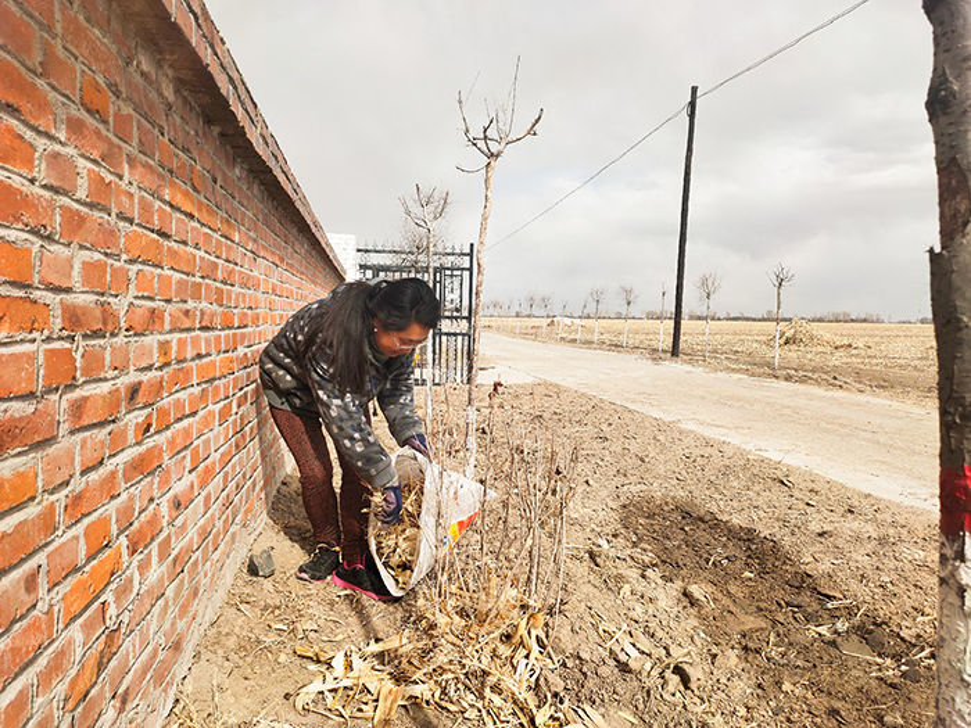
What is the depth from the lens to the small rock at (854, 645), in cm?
259.6
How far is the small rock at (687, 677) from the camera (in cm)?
230.5
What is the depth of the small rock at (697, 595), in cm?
295.5
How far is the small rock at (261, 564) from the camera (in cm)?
275.8
